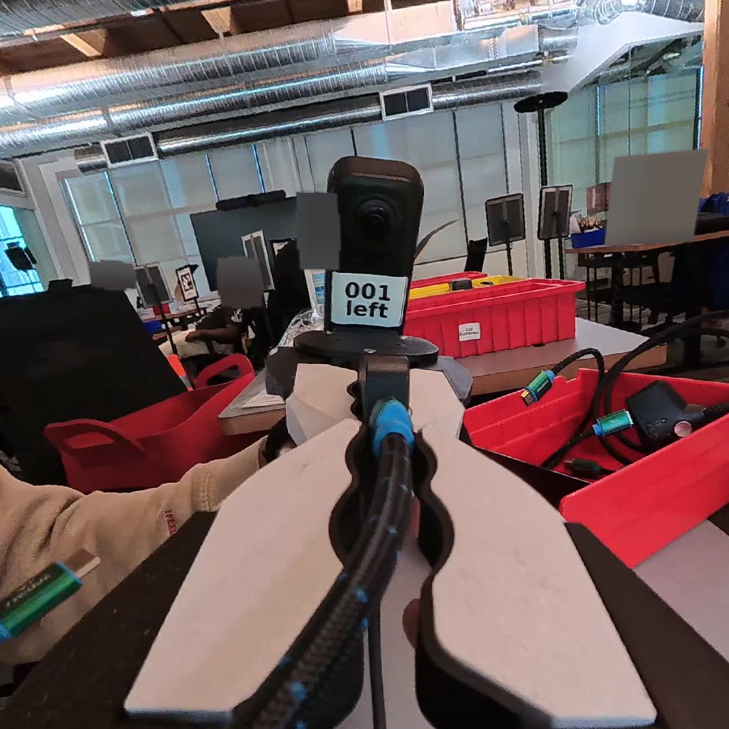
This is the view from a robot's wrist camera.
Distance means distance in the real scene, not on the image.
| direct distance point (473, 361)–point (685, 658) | 0.917 m |
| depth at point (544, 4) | 5.484 m |
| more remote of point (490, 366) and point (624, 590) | point (490, 366) |
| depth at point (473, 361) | 0.964 m |
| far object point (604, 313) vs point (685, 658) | point (604, 313) |
